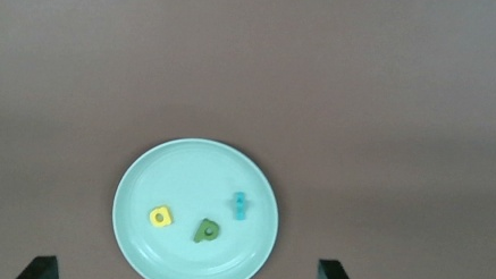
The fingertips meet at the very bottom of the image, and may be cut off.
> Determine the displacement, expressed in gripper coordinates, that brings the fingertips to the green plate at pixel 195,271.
left by 0.7 inches, then down by 7.5 inches, then forward by 14.6 inches
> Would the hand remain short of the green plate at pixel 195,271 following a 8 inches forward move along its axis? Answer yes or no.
yes
